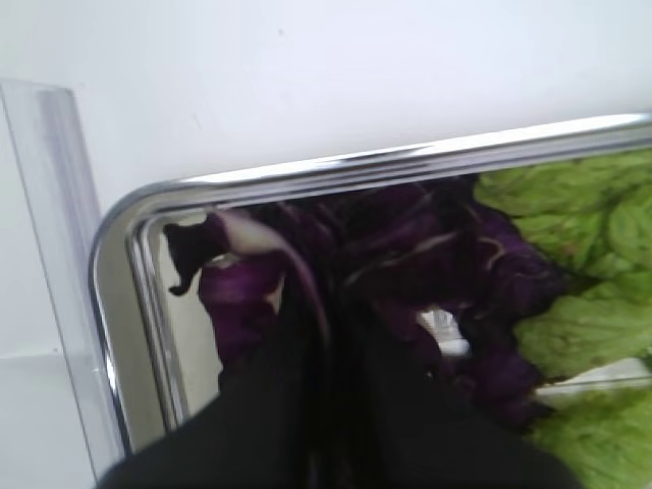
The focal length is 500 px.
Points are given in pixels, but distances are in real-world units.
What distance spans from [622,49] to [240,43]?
0.118 metres

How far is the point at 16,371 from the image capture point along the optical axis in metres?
0.191

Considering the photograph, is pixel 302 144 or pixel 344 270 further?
pixel 302 144

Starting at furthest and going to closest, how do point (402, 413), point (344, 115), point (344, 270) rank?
1. point (344, 115)
2. point (344, 270)
3. point (402, 413)

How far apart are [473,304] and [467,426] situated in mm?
86

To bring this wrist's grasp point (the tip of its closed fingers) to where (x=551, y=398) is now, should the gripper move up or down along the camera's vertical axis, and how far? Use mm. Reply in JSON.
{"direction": "down", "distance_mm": 31}

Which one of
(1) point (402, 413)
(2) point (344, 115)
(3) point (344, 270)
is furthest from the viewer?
(2) point (344, 115)

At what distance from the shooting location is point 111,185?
0.577 feet

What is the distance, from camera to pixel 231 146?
17.0 cm

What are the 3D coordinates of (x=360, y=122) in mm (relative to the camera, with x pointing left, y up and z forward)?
(-11, 32, 164)

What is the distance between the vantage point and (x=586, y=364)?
0.154 metres

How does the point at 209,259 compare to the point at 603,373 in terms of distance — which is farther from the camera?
the point at 603,373

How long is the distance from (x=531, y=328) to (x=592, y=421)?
0.128ft

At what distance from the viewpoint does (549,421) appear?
0.530 feet

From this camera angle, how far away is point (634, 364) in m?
0.166

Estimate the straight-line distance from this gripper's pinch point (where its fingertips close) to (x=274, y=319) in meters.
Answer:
0.033

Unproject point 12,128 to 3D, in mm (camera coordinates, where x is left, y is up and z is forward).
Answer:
(109, 32, 174)

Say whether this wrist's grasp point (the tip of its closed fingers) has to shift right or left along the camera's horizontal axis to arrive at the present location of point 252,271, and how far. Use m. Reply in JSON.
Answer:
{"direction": "left", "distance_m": 0.023}

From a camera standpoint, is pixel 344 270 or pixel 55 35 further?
pixel 55 35

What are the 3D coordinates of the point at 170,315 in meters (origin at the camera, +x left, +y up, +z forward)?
(0.057, -0.034, 0.181)

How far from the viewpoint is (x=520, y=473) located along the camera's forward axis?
5.3 cm

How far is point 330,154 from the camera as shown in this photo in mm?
167

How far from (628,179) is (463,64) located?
58 millimetres

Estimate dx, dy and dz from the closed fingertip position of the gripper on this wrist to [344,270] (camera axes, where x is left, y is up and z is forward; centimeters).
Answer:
(-0.4, 1.4, 2.1)

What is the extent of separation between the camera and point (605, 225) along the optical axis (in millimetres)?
142

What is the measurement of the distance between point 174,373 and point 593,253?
0.144 m
